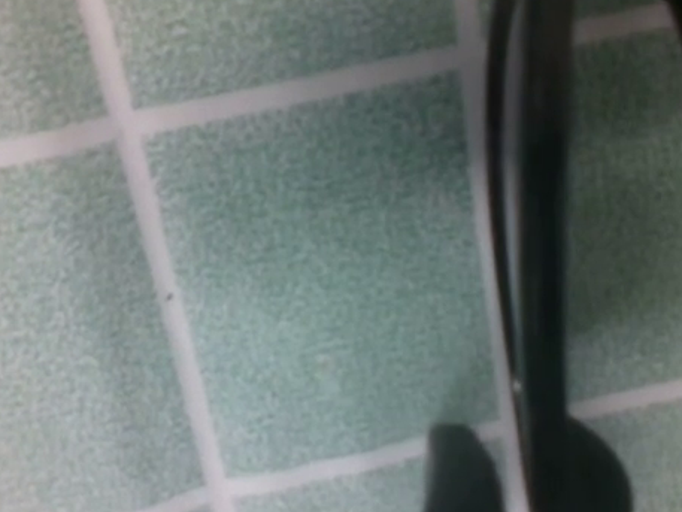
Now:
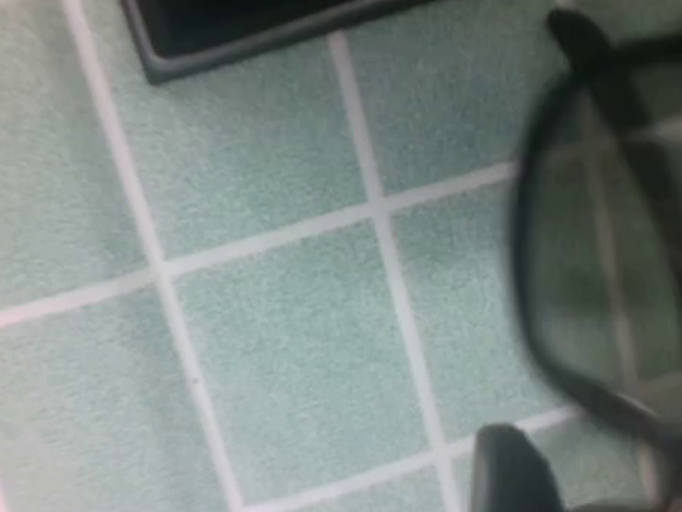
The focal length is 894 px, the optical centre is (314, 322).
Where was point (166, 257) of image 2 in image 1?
[136, 104]
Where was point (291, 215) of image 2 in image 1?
[334, 55]
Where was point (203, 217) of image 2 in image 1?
[197, 44]
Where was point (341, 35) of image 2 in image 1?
out of view
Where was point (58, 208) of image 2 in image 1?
out of view
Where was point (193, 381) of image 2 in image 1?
[165, 297]
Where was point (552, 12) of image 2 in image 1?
out of view
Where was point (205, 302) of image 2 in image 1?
[191, 180]
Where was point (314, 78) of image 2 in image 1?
out of view
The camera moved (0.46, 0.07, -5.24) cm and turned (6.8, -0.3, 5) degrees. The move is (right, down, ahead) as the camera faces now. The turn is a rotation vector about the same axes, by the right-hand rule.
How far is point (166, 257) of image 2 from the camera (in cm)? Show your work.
Match in image 1: (136, 104)
Lens distortion: small
Corrected for the turn = (136, 104) rotated by (-6.8, 0.3, -5) degrees = (131, 229)
Disparity in x = 131 − 166 = -35 px
Pixels from centre = 131 − 314 = -183 px
Depth = (focal length × move right − pixels from centre × move ahead) / disparity = (894 × 0.46 − (-183) × (-5.24)) / (-35) = (411.24 − 958.92) / (-35) = -547.68 / (-35) = 15.6 cm
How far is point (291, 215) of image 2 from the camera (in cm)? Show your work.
Match in image 1: (334, 55)
Lens distortion: small
Corrected for the turn = (334, 55) rotated by (-6.8, 0.3, -5) degrees = (320, 166)
Disparity in y = 166 − 215 = -49 px
Pixels from centre = 166 − 322 = -156 px
Depth = (focal length × move down − pixels from centre × move ahead) / disparity = (894 × 0.07 − (-156) × (-5.24)) / (-49) = (62.58 − 817.44) / (-49) = -754.86 / (-49) = 15.4 cm
